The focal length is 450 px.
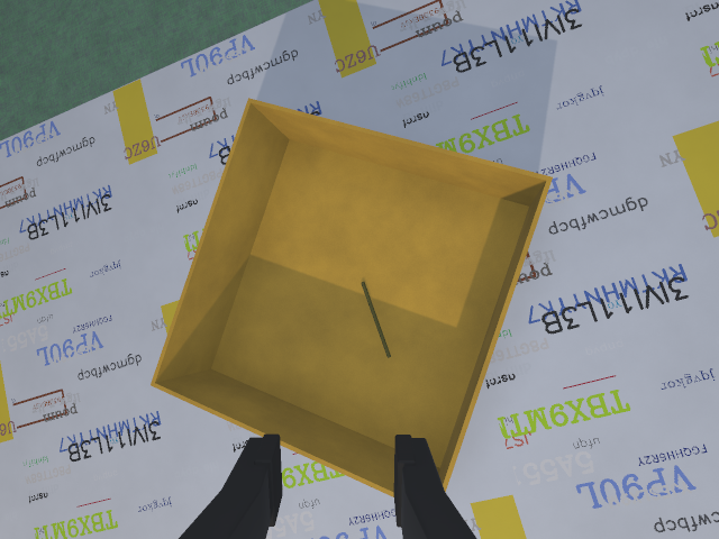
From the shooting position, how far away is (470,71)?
39.0 centimetres

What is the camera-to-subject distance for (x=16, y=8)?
1.62 m

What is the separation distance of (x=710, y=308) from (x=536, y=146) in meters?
0.18

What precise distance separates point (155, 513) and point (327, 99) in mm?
417

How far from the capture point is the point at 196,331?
0.38 metres

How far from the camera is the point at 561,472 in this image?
350 millimetres

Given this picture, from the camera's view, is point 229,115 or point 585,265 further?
point 229,115

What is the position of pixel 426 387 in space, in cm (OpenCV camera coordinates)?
(5.5, 9.8, 37.5)

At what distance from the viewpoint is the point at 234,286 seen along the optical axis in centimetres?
41.1

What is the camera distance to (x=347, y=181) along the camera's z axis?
40.4 cm

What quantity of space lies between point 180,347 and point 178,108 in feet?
0.80

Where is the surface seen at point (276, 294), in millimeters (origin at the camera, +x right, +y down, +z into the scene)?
(-75, 23, 411)

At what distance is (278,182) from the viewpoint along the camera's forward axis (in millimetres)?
419

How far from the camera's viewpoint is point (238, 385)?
15.74 inches

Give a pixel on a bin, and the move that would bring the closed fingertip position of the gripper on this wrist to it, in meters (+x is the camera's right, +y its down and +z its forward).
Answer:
(307, 305), offset (-0.039, -0.033, 0.251)

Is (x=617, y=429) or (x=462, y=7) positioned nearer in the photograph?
(x=617, y=429)

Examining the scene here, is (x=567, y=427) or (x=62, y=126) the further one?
(x=62, y=126)

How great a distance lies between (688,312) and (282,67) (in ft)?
1.31
